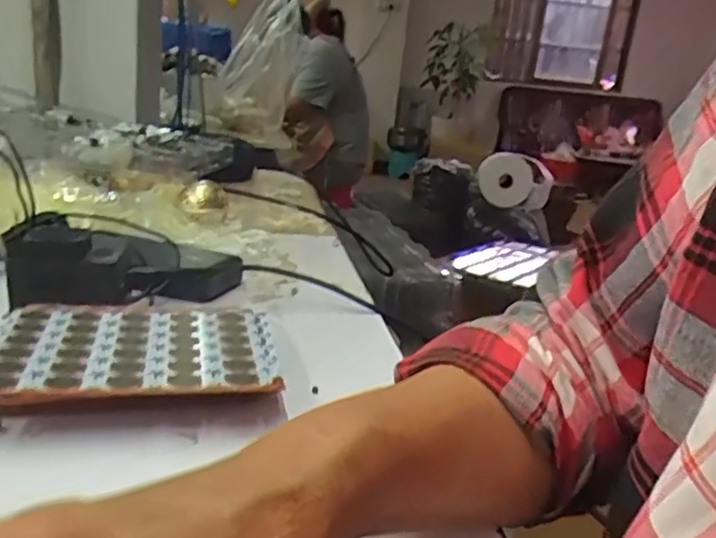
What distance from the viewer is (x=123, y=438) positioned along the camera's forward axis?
0.341 metres

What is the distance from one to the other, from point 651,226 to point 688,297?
2.10 inches

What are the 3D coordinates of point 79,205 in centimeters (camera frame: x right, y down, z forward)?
(-28.0, -6.4, 67.2)

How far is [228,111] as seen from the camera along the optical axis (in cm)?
180.8

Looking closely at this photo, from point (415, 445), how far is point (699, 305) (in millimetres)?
110

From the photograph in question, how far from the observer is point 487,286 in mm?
2067

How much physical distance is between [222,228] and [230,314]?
1.011ft

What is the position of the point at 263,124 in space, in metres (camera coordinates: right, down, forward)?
(-0.240, -0.367, 1.727)

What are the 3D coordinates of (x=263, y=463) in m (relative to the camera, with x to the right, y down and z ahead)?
(-0.027, 0.056, 0.194)

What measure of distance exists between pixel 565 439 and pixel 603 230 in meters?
0.103

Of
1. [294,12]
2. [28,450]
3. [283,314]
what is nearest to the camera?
[28,450]

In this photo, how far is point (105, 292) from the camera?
479 millimetres

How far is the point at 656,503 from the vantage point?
0.220 metres

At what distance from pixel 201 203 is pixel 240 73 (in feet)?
3.973

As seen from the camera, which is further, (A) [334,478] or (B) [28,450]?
(B) [28,450]

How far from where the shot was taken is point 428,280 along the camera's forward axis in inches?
49.52

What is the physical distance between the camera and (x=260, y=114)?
176.4cm

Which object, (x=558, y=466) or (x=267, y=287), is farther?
(x=267, y=287)

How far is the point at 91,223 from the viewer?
0.603 meters

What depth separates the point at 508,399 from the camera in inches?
11.07

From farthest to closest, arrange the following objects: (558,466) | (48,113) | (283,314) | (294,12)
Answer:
(294,12), (48,113), (283,314), (558,466)

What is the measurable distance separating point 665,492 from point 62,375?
280 mm

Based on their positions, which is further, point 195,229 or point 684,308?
point 195,229
